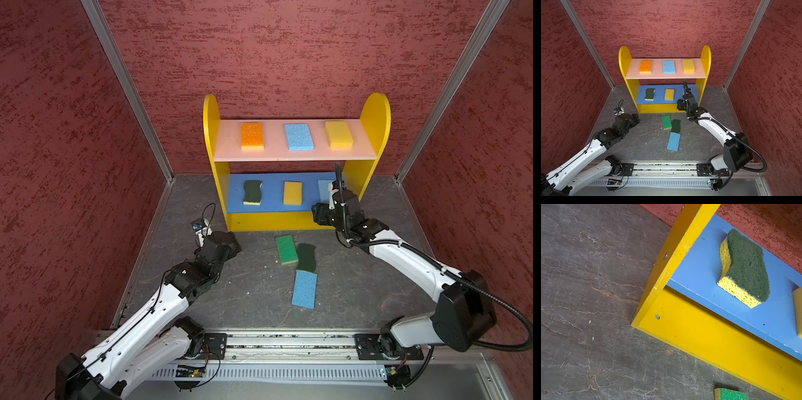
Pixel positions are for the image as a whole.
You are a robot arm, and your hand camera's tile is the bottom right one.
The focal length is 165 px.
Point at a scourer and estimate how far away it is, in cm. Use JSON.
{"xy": [748, 265], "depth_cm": 23.4}
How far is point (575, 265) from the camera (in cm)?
32.1
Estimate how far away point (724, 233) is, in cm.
29.5
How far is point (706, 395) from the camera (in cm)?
32.0
